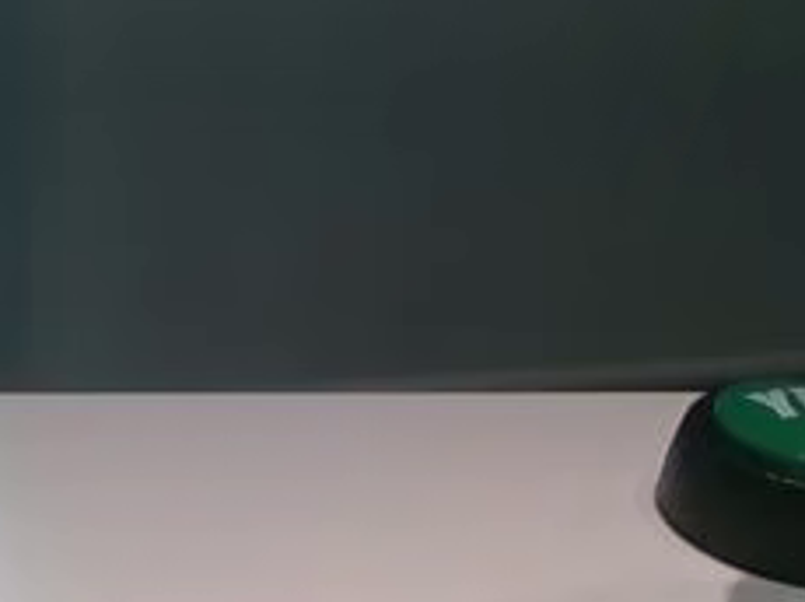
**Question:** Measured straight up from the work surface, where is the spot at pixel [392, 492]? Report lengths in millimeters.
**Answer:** 0

